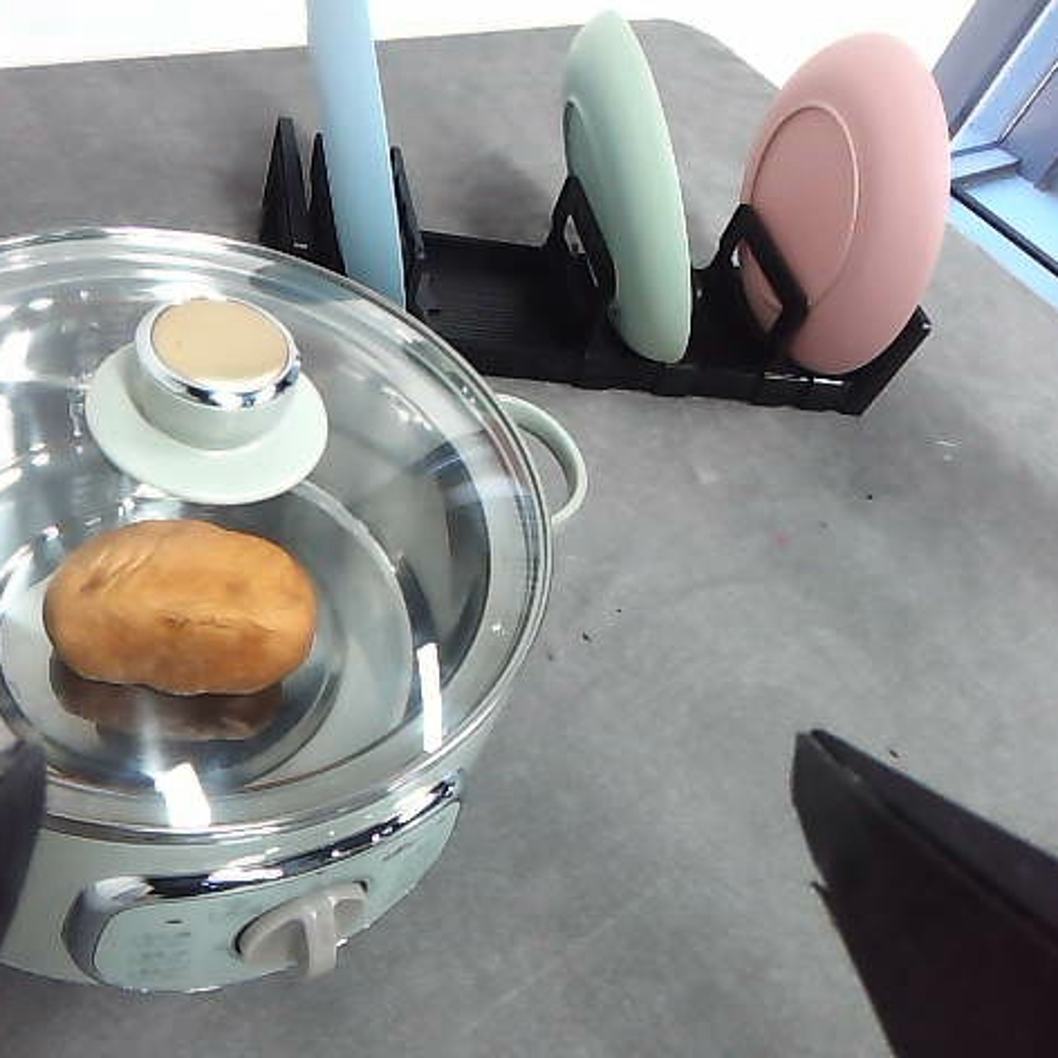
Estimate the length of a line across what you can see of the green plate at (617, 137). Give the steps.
Physical size ~ 19.3 cm
Edge pixels: (587, 26), (671, 361)
Size in pixels = sqrt((671 - 587)**2 + (361 - 26)**2) = 345 px
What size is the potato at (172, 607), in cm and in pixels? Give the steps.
Physical size ~ 9.1 cm
Edge pixels: (45, 607), (314, 607)
Size in pixels = 314 - 45 = 269 px
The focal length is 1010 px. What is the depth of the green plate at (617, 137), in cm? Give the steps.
Depth = focal length * physical size / size in pixels = 1010 * 19.3 / 345 = 56.5 cm
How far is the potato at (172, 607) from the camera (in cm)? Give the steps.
Depth = focal length * physical size / size in pixels = 1010 * 9.1 / 269 = 34.2 cm
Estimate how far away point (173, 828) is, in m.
0.257
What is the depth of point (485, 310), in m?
0.649
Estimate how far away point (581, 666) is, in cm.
49.9
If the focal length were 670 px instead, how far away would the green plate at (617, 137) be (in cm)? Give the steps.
Depth = focal length * physical size / size in pixels = 670 * 19.3 / 345 = 37.5 cm
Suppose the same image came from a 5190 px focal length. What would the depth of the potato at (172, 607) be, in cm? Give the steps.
Depth = focal length * physical size / size in pixels = 5190 * 9.1 / 269 = 175.6 cm
